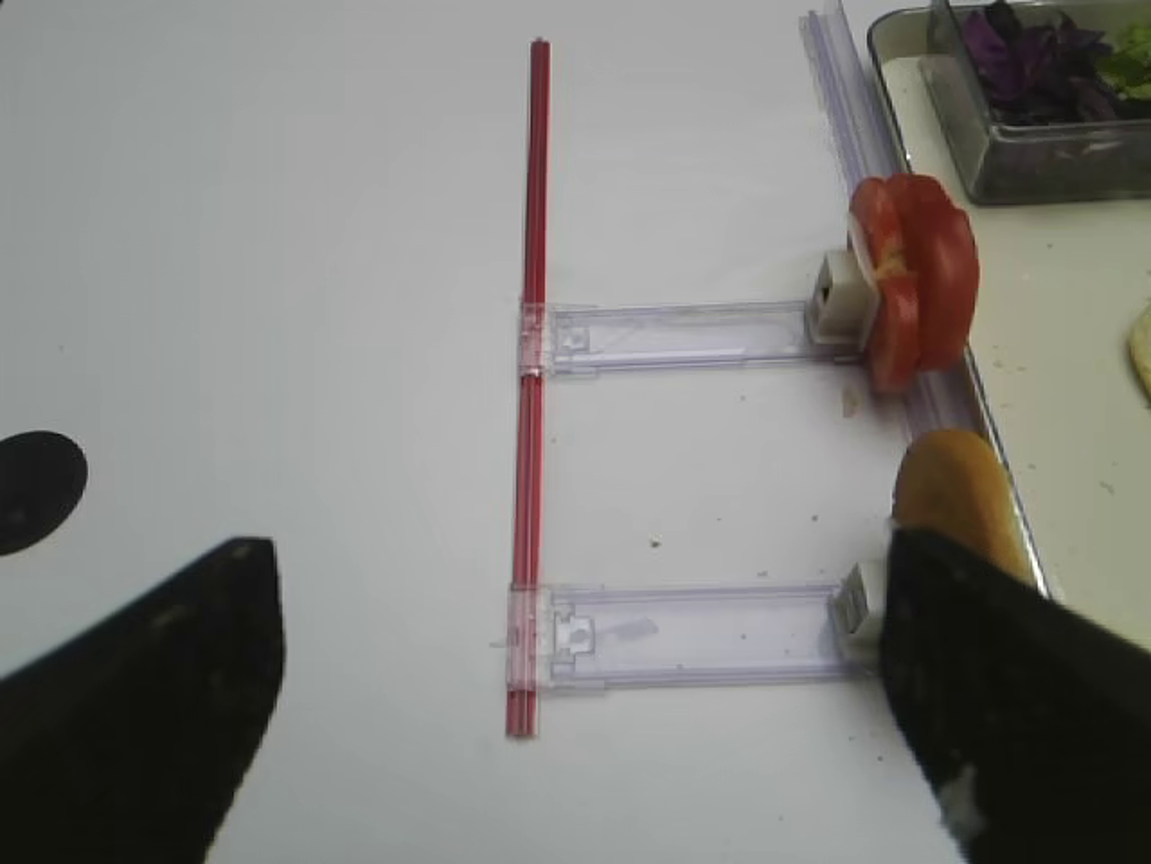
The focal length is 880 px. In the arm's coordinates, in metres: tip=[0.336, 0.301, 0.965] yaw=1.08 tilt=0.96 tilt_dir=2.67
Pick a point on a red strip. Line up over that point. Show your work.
Red strip: pixel (529, 440)
Spot straight below the gripper: (592, 808)
Offset right in the picture ≈ -0.022 m
Offset up in the picture ≈ 0.126 m
Picture right, in the arm's axes = (cos(yaw), sin(yaw)) = (cos(1.08), sin(1.08)) = (0.471, 0.882)
Picture up, in the arm's axes = (-sin(yaw), cos(yaw)) = (-0.882, 0.471)
Move = offset right × picture right + offset up × picture up = -0.022 × (0.471, 0.882) + 0.126 × (-0.882, 0.471) = (-0.121, 0.040) m
New position = tip + move = (0.336, 0.301) + (-0.121, 0.040) = (0.215, 0.341) m
Length of the move = √((-0.121)² + 0.040²) = 0.127 m
Lined up to begin with (within 0.02 m)? 0.127 ≥ 0.02, so no
